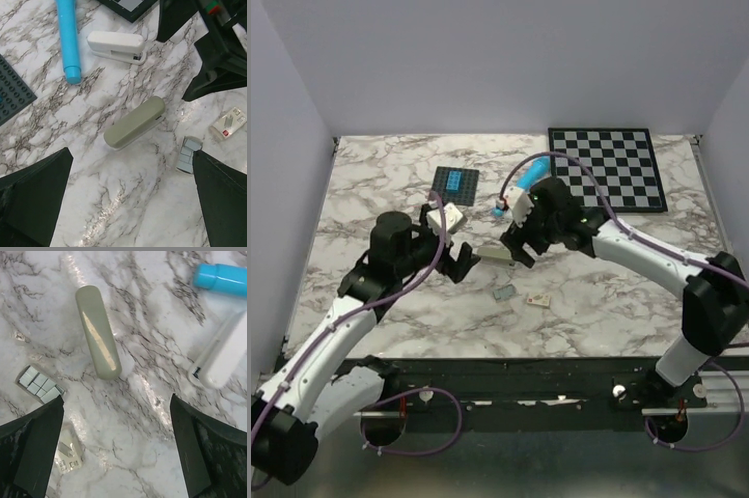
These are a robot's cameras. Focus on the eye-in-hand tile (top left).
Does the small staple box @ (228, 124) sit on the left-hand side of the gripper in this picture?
No.
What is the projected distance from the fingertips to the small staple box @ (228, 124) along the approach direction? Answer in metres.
0.144 metres from the fingertips.
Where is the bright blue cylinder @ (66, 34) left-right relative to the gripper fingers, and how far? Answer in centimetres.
Roughly 12.7 centimetres to the left for the bright blue cylinder @ (66, 34).
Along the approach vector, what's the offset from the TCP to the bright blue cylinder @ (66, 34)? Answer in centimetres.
Still 30.2 centimetres.
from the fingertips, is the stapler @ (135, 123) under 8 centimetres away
No.
